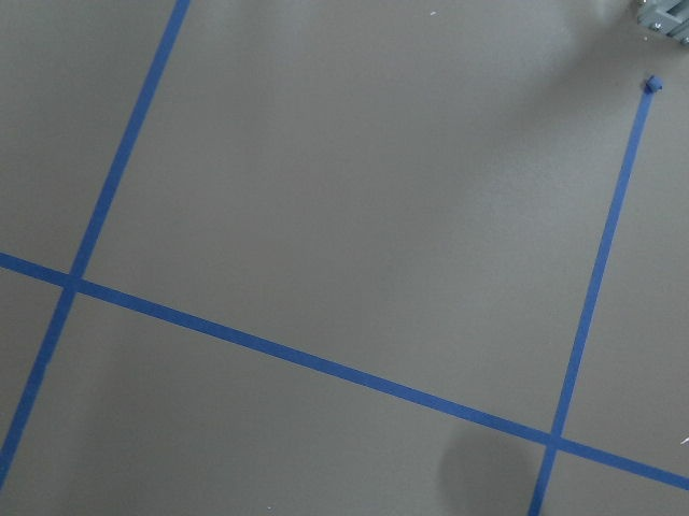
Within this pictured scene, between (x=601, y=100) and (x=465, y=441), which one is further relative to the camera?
(x=601, y=100)

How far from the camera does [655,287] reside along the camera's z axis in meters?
0.43

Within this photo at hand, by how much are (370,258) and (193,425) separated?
18.7cm

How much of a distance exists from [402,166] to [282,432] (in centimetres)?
23.2

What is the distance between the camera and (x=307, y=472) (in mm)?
387

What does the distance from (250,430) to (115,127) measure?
0.25 m

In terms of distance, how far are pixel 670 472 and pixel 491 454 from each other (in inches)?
6.43

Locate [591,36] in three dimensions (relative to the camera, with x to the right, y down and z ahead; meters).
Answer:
(0.218, -0.199, 0.441)

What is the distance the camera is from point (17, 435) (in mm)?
361

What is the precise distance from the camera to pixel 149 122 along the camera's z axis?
386mm

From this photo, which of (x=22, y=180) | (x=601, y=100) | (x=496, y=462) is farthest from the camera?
(x=601, y=100)

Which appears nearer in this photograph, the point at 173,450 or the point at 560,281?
the point at 173,450

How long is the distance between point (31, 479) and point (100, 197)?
0.21 meters

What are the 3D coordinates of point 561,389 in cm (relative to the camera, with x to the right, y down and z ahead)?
(18.1, 10.8, 41.8)

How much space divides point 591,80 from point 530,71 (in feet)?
0.19

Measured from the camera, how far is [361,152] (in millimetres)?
407

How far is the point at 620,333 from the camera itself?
0.43 meters

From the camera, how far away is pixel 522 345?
1.364ft

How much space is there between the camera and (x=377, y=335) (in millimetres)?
400

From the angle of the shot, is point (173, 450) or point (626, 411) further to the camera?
point (626, 411)

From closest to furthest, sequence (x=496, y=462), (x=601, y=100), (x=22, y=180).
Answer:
(x=22, y=180)
(x=496, y=462)
(x=601, y=100)

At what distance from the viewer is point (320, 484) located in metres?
0.39

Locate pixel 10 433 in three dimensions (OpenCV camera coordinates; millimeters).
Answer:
(-242, 125, 360)
